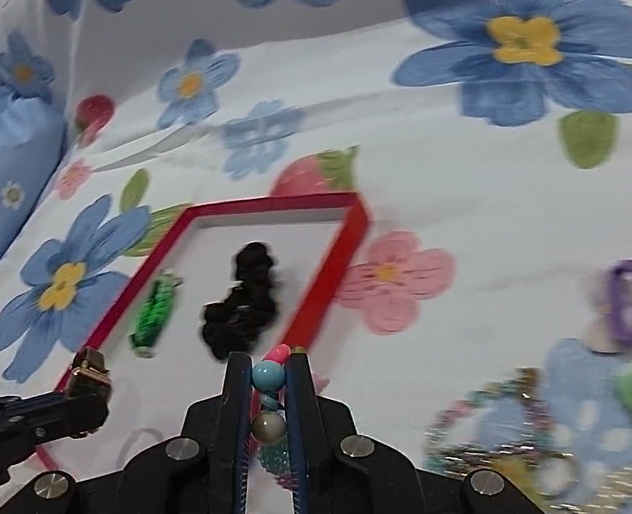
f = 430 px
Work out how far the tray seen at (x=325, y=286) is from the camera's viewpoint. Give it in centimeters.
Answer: 28.0 cm
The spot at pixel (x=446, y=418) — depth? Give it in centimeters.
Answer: 20.6 cm
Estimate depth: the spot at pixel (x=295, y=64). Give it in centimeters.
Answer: 47.7 cm
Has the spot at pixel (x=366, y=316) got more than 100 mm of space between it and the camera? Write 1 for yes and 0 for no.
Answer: 1
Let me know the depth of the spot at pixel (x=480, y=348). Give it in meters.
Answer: 0.223 m
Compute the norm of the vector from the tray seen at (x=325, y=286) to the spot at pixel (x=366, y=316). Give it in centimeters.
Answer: 3.4 cm
